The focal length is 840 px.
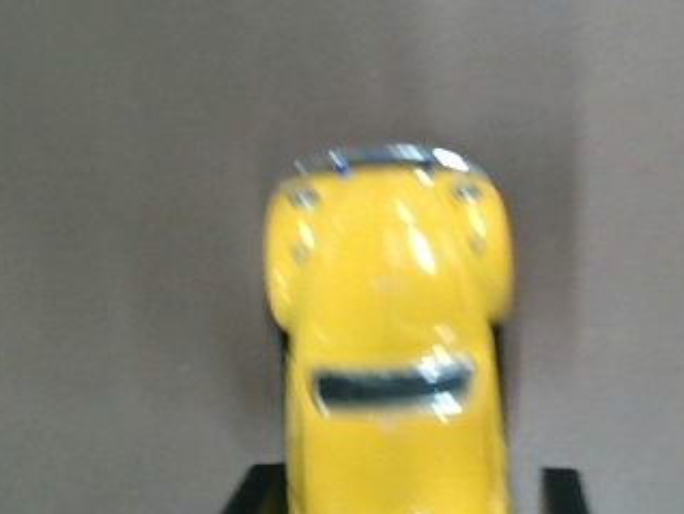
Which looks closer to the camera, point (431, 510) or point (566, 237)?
point (431, 510)

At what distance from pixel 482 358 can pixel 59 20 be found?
4.15 inches

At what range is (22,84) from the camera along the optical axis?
0.173m

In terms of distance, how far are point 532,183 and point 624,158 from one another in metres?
0.020

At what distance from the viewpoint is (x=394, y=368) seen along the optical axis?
0.456 feet

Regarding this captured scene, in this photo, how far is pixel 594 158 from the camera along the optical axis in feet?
0.551

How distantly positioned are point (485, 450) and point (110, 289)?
84 millimetres

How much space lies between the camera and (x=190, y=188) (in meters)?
0.174

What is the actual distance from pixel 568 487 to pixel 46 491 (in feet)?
0.357

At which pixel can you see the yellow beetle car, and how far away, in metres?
[392,413], 0.139 metres

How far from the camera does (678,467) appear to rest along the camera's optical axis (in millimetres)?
177

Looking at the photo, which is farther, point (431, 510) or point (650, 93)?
point (650, 93)

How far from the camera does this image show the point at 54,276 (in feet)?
0.587

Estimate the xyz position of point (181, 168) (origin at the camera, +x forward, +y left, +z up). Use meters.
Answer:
(0.174, 0.032, 0.018)

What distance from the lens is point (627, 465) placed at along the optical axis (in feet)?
0.584

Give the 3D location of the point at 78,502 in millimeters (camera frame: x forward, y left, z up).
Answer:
(186, 54, -51)

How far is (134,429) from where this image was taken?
183mm
